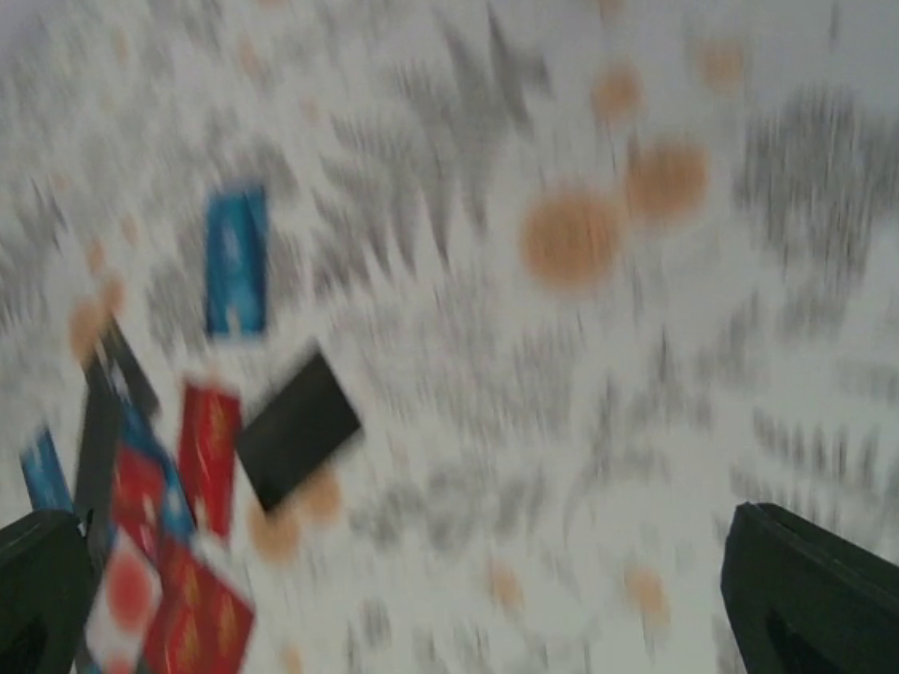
After a vertical flip of this frame, where would the black card at x=304, y=425 appear: right or left?
left
Tearing strips off a print of this image starting at its top, which of the black card at x=304, y=425 or the blue VIP card at x=238, y=210 is torn away first?
the blue VIP card
